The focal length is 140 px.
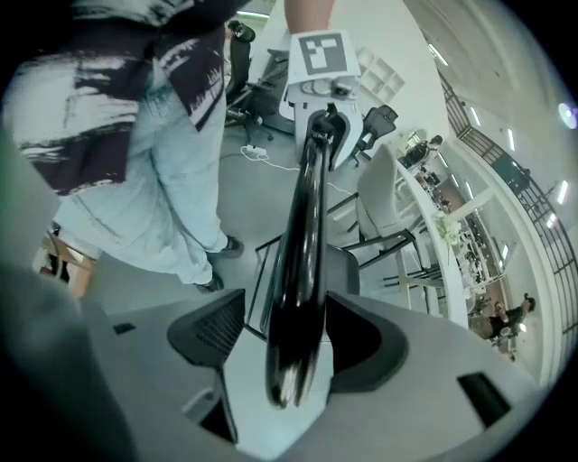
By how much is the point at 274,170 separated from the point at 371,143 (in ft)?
6.70

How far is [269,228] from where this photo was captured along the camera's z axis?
101.8 cm

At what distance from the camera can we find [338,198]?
1605 millimetres

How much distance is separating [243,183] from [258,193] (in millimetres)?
166

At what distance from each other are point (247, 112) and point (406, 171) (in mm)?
1827

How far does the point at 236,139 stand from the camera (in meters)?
1.39

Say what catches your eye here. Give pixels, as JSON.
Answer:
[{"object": "rail", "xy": [302, 270]}]

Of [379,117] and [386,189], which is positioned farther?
[379,117]

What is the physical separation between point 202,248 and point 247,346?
62.0 centimetres

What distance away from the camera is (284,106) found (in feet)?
4.95

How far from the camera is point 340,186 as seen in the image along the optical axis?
1.78m

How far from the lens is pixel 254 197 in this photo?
3.618 feet

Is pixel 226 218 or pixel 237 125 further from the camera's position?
pixel 237 125

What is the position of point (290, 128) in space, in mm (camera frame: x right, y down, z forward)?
(52, -1454, 1773)

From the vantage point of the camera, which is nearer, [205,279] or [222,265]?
[205,279]

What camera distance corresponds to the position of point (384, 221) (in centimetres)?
56.7

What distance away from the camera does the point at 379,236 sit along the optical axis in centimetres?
64.0

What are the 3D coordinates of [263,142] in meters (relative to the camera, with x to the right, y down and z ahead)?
(-0.299, -1.063, 1.550)
